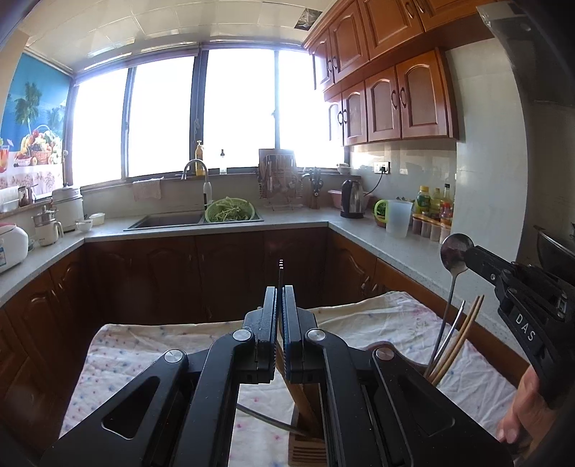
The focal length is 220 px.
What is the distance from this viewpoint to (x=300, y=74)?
5.298ft

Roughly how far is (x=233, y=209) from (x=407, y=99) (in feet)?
3.81

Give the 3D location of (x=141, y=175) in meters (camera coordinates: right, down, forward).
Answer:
(-1.138, -0.510, 1.566)

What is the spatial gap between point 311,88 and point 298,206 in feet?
3.28

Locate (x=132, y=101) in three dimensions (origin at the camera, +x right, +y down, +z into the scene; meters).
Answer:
(-1.259, -1.180, 1.370)

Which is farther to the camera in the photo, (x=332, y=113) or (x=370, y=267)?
(x=332, y=113)

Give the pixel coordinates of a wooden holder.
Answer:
(305, 449)

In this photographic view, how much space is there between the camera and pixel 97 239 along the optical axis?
0.95 m

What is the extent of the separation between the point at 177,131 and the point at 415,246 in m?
1.83

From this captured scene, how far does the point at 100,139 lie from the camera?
1.37m

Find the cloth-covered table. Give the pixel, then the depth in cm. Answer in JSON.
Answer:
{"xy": [151, 345], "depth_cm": 36.3}

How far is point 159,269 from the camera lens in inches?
42.49

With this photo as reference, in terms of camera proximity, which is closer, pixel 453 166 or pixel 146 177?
pixel 453 166

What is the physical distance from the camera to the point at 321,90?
1409 mm

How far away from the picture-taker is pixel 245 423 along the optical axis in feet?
0.76

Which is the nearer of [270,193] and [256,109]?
[270,193]

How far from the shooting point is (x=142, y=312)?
3.683 feet

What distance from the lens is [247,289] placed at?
1.23 meters

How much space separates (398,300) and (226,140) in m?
1.65
